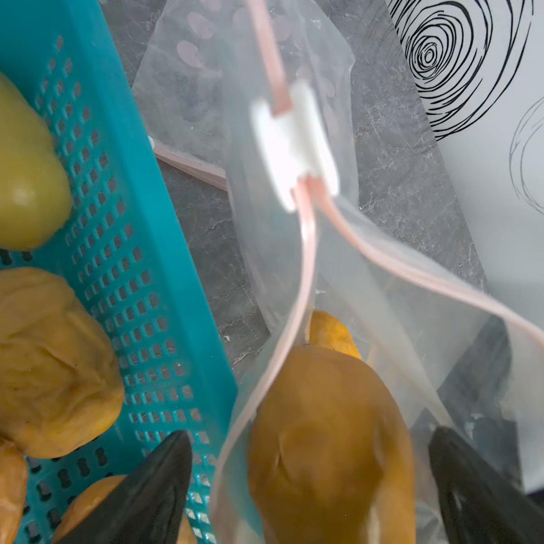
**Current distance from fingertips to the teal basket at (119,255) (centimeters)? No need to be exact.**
Roughly 12 cm.

